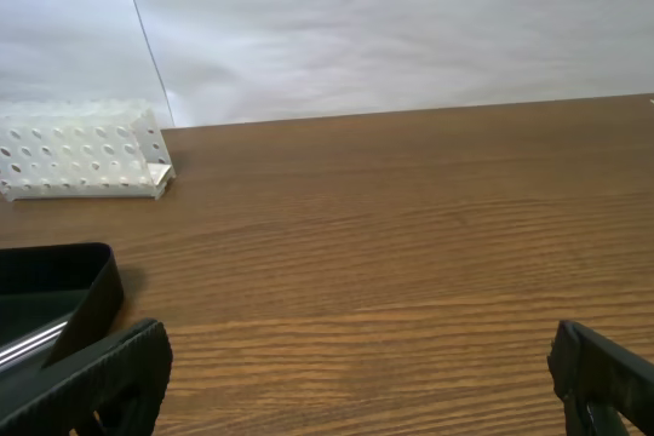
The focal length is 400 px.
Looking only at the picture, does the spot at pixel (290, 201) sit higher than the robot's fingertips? Yes.
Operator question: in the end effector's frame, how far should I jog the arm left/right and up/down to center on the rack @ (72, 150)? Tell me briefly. Go 30.5 centimeters to the left and 5.5 centimeters down.
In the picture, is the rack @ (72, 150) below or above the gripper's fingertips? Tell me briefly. In the picture, the rack @ (72, 150) is above the gripper's fingertips.
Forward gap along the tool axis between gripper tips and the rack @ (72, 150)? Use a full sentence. Measured along the approach axis, the fingertips are short of the rack @ (72, 150) by 31.6 centimeters.
